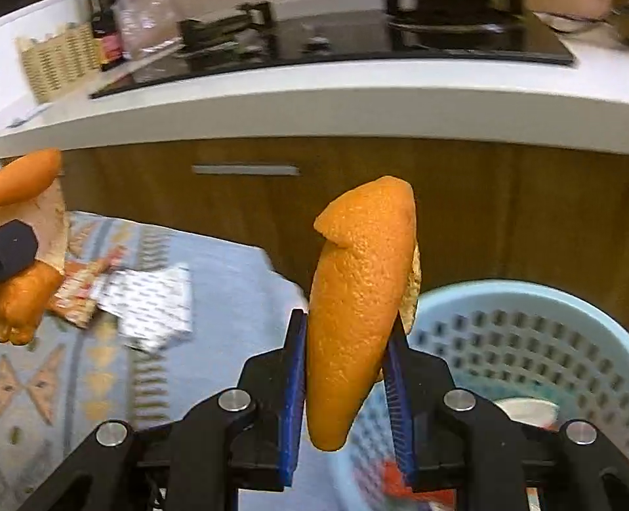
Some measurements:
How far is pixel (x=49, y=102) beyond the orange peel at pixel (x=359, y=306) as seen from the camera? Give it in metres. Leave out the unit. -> 0.630
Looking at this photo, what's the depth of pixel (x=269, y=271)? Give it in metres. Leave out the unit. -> 0.359
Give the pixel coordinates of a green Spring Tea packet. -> not in this picture
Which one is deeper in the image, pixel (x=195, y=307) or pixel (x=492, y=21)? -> pixel (x=492, y=21)
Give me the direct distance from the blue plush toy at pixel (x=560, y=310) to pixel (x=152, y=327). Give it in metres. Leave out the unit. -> not visible
